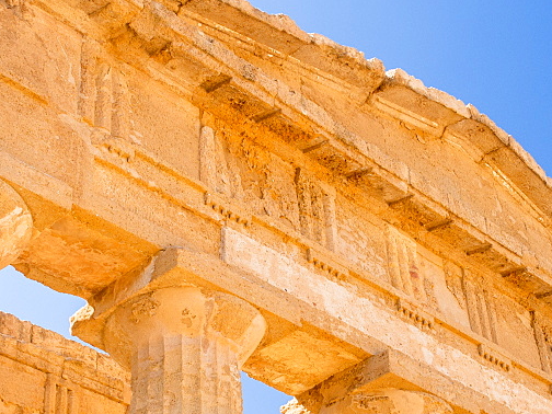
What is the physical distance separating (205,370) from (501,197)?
21.5 feet

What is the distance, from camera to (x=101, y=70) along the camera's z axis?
9.57 metres

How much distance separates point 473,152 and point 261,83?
13.9 ft

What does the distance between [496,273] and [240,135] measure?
12.7ft

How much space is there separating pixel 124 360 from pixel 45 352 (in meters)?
3.90

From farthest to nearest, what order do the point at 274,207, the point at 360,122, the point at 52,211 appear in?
1. the point at 360,122
2. the point at 274,207
3. the point at 52,211

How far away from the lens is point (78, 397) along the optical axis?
42.1ft

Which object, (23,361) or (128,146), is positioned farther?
(23,361)

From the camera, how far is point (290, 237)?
10138mm

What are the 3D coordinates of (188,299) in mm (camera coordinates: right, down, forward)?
(-670, 713, 8732)

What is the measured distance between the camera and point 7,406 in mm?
12082

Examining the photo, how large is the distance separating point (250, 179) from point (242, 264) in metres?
1.14

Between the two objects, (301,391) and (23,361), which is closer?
(301,391)

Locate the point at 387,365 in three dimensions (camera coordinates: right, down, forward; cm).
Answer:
(99, 141, 1001)

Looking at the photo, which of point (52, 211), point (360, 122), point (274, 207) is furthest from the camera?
point (360, 122)

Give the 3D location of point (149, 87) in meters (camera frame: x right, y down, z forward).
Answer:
(-1.09, -1.03, 9.91)

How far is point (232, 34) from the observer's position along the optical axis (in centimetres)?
1102

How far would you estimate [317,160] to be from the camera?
11.1 m

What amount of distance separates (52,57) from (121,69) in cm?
80

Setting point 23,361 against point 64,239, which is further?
point 23,361

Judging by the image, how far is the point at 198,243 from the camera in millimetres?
9210

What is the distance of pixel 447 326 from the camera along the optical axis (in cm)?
1147

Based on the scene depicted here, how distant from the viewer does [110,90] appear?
373 inches
